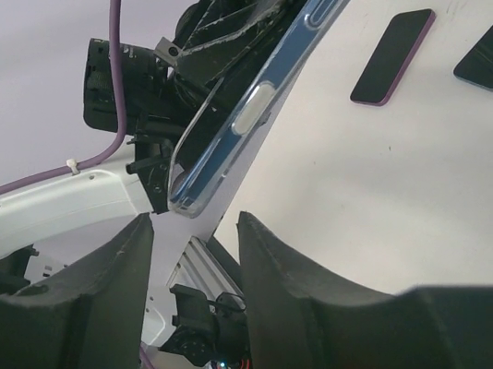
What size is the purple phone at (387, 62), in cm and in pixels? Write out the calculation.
Actual size: about 14.7 cm
Edge pixels: (365, 103), (418, 10)
Apparent size = sqrt((418 - 365)^2 + (103 - 10)^2) = 107 px
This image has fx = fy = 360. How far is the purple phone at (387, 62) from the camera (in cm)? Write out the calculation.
Depth = focal length * actual size / apparent size = 360 * 14.7 / 107 = 49.5 cm
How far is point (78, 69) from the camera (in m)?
0.658
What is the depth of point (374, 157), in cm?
48.1
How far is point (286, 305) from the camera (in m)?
0.069
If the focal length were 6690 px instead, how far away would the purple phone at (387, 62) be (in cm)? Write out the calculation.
Depth = focal length * actual size / apparent size = 6690 * 14.7 / 107 = 919.1 cm
